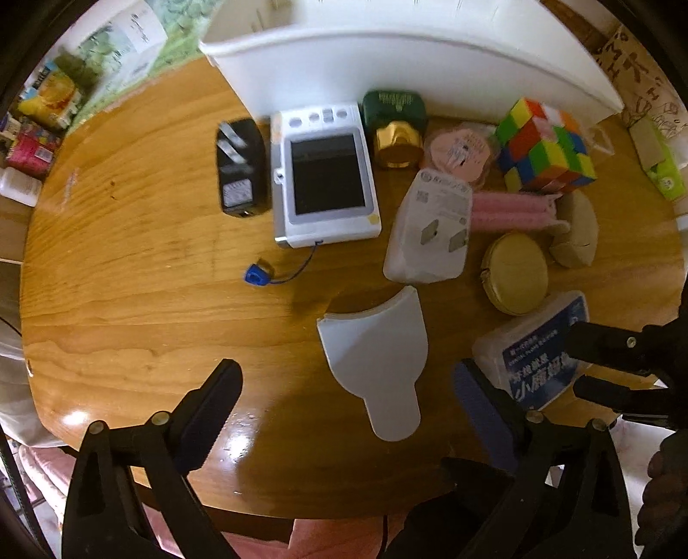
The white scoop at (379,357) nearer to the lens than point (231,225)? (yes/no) Yes.
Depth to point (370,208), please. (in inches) It's 5 inches away.
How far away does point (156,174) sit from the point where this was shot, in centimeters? Estimated at 16 centimeters.
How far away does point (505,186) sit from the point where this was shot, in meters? 0.16 meters from the camera.
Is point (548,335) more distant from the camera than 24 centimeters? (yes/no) No.
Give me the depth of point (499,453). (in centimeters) Looks like 6 centimeters.
